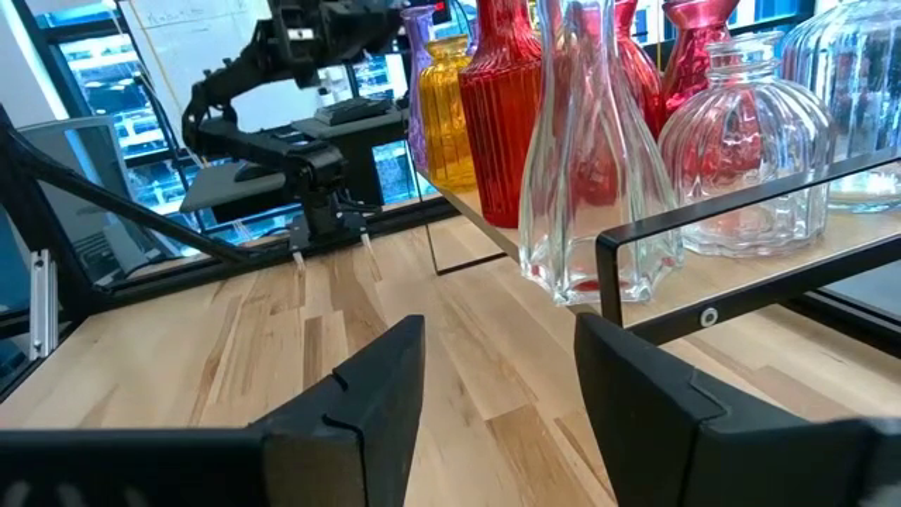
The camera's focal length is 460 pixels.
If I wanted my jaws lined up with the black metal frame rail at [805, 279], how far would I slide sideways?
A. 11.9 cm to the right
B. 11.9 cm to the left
A.
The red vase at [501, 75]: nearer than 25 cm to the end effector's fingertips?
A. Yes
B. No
A.
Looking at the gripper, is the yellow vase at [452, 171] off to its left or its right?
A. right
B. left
B.
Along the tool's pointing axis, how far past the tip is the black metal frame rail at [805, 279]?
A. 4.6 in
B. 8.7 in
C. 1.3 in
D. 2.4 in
D.
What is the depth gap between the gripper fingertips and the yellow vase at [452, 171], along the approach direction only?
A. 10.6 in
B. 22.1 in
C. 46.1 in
A.
